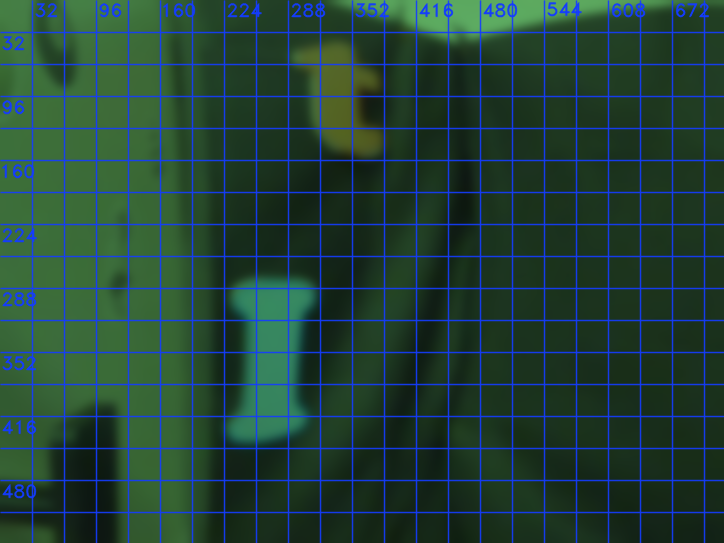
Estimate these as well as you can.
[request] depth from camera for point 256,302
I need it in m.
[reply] 0.891 m
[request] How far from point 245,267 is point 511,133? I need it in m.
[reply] 0.559 m
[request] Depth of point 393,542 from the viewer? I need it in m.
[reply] 1.042 m
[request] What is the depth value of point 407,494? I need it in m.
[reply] 1.035 m
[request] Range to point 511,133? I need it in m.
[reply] 1.013 m
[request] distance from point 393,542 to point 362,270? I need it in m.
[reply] 0.598 m
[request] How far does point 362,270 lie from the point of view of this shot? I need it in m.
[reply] 0.995 m
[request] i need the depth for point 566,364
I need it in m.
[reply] 0.930 m
